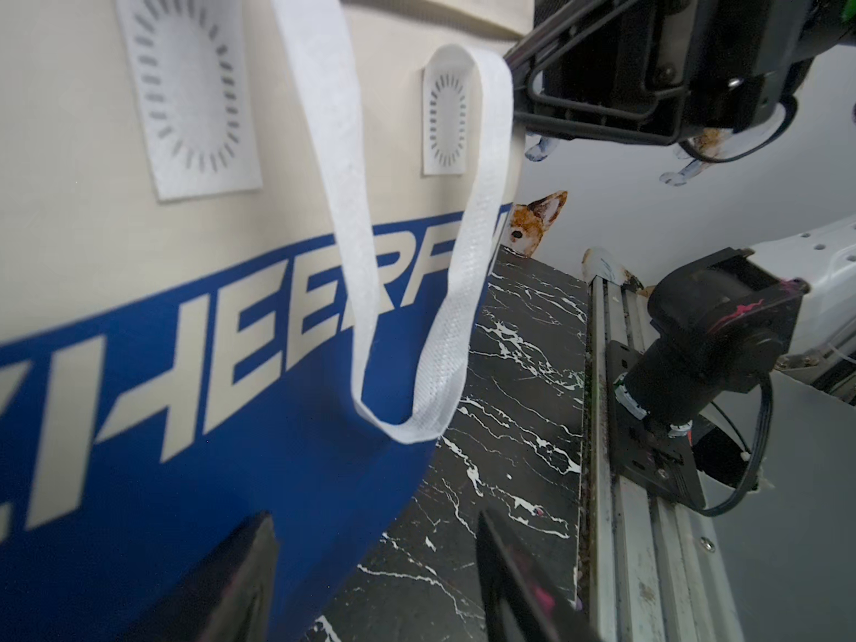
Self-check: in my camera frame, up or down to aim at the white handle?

Head up to aim at the white handle.

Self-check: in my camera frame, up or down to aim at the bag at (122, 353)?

Head up to aim at the bag.

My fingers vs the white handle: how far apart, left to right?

My estimate is 1.1 cm to the left.

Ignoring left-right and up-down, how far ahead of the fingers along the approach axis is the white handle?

About 1.3 cm along the axis.

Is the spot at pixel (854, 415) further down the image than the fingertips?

No.

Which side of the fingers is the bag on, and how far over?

Just about 3.5 cm to the left.

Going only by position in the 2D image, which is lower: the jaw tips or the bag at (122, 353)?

The jaw tips are lower in the 2D image.

